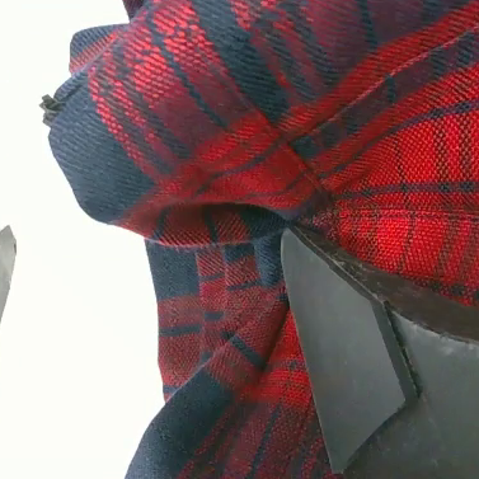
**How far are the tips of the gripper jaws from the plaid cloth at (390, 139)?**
7.3 centimeters.

